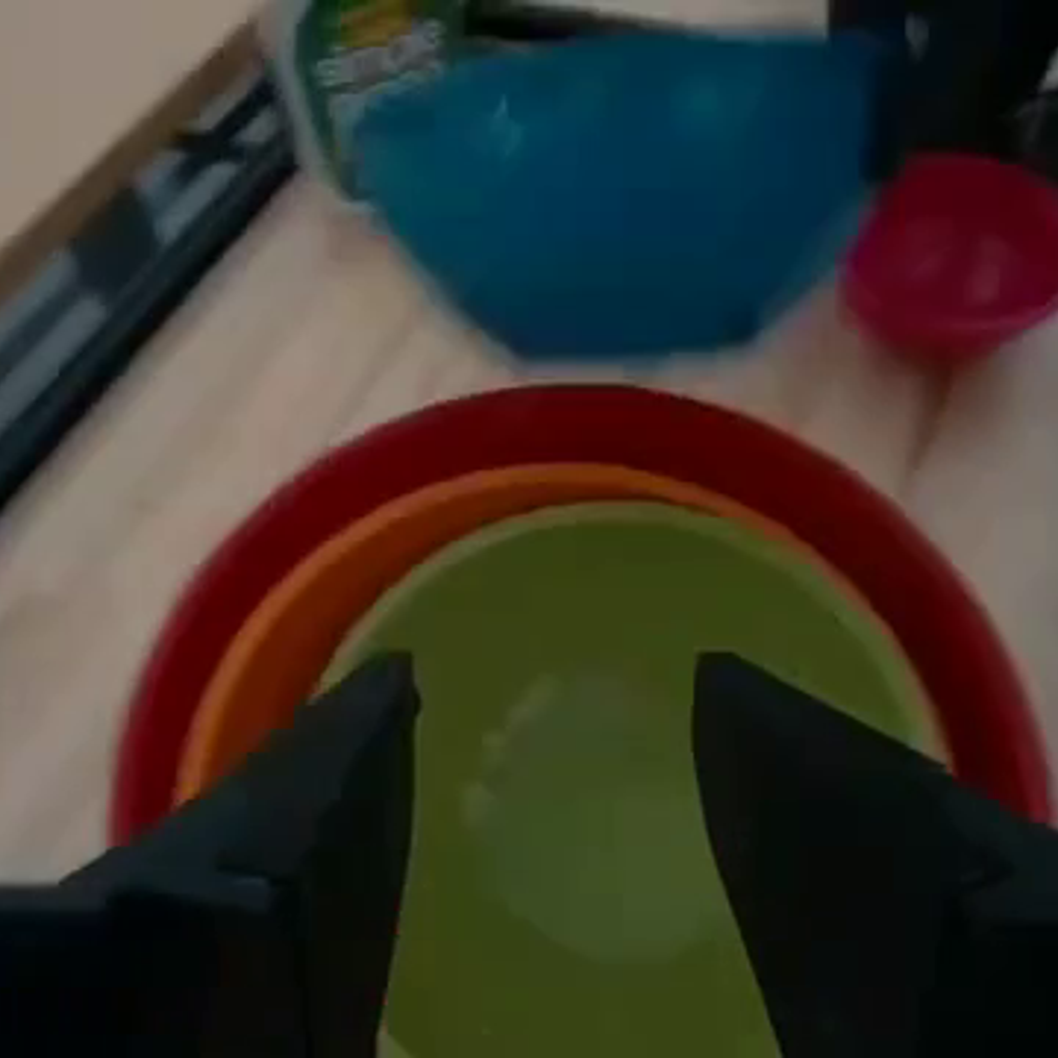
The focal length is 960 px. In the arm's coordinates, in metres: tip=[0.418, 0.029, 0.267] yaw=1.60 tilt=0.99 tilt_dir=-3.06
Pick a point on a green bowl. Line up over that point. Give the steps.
Green bowl: at (571, 950)
Going straight down, the gripper lands at: (584, 1026)
Error right in the picture ≈ -0.003 m
Error up in the picture ≈ 0.023 m
Picture right, in the arm's axes = (cos(yaw), sin(yaw)) = (cos(1.60), sin(1.60)) = (-0.029, 1.000)
Picture up, in the arm's axes = (-sin(yaw), cos(yaw)) = (-1.000, -0.029)
Move = error right · picture right + error up · picture up = -0.003 · (-0.029, 1.000) + 0.023 · (-1.000, -0.029) = (-0.023, -0.004) m
New position = tip + move = (0.418, 0.029) + (-0.023, -0.004) = (0.395, 0.025) m
Distance to move = √((-0.023)² + (-0.004)²) = 0.023 m
Lined up before the move (within 0.02 m)? 0.023 ≥ 0.02, so no
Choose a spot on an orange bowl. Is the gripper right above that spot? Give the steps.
Orange bowl: at (277, 659)
Going straight down, the gripper lands at: (584, 1026)
Error right in the picture ≈ -0.093 m
Error up in the picture ≈ 0.101 m
Picture right, in the arm's axes = (cos(yaw), sin(yaw)) = (cos(1.60), sin(1.60)) = (-0.029, 1.000)
Picture up, in the arm's axes = (-sin(yaw), cos(yaw)) = (-1.000, -0.029)
Move = error right · picture right + error up · picture up = -0.093 · (-0.029, 1.000) + 0.101 · (-1.000, -0.029) = (-0.098, -0.096) m
New position = tip + move = (0.418, 0.029) + (-0.098, -0.096) = (0.320, -0.067) m
Distance to move = √((-0.098)² + (-0.096)²) = 0.137 m
Lined up (within 0.02 m)? 0.137 ≥ 0.02, so no
